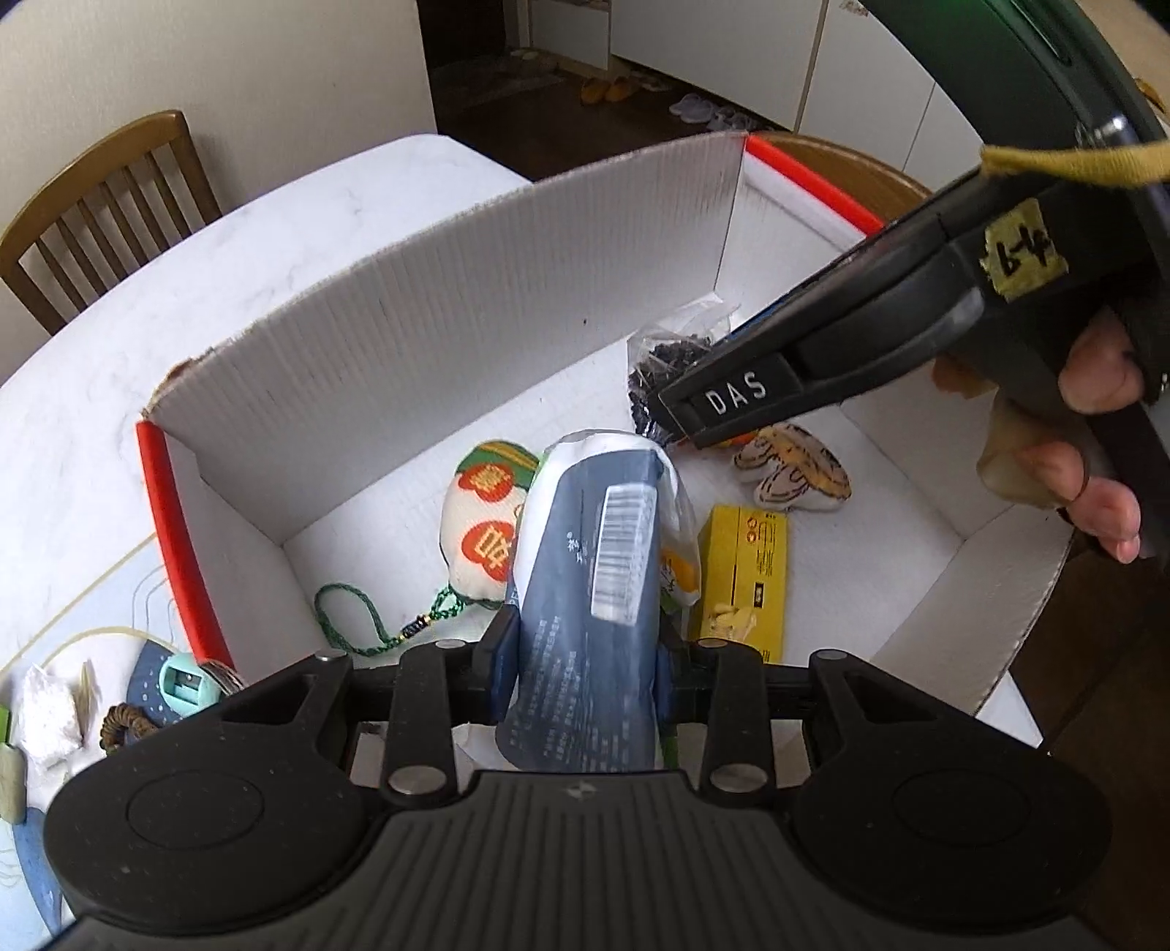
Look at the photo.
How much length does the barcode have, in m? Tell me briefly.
0.03 m end to end.
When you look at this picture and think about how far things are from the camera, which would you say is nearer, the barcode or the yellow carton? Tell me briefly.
That's the barcode.
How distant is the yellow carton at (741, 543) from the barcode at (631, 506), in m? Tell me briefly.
Somewhere around 0.08 m.
